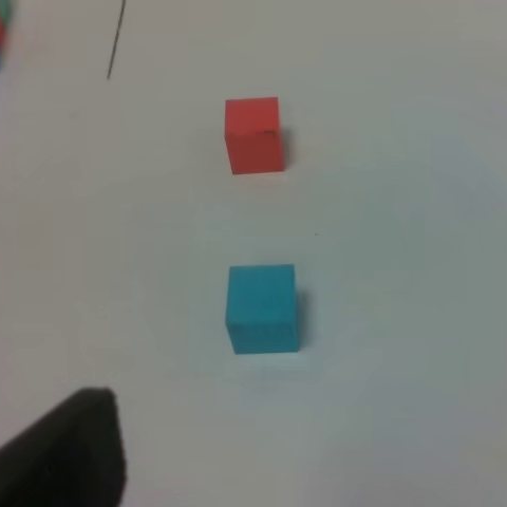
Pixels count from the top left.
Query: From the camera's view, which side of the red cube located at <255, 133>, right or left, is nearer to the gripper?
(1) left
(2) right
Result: 2
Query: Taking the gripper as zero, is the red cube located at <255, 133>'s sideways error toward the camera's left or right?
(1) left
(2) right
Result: 1
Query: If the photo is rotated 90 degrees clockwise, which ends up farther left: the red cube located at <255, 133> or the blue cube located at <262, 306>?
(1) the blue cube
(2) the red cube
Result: 1
